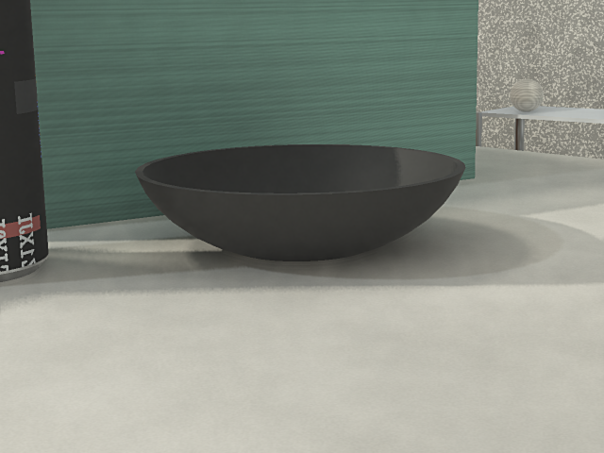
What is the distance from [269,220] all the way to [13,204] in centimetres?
9.2

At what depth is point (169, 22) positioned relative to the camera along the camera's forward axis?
0.461 metres

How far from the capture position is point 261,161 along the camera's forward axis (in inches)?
18.26

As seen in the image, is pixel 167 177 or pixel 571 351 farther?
pixel 167 177

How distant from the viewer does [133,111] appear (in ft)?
1.510

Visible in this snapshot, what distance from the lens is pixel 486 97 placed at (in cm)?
304.8

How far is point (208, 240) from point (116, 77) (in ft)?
0.380

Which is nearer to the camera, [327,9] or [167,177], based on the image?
[167,177]

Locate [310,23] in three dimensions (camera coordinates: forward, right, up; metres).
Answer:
(0.497, 0.004, 0.102)

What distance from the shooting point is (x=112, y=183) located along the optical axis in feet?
1.514

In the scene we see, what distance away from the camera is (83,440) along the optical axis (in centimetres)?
22.5

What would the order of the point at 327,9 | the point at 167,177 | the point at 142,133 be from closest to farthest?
the point at 167,177
the point at 142,133
the point at 327,9

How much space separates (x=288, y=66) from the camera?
19.49 inches

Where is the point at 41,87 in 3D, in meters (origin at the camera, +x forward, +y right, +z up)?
(0.438, -0.115, 0.061)

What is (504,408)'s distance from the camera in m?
0.239

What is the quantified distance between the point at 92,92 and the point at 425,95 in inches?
7.28

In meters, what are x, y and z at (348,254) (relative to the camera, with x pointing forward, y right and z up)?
(0.379, 0.018, -0.011)

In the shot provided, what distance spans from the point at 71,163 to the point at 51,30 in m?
0.060

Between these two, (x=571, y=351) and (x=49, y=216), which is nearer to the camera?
(x=571, y=351)

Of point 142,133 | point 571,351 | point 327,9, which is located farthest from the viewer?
point 327,9

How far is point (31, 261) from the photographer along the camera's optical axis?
14.39 inches

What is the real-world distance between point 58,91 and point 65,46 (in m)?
0.020
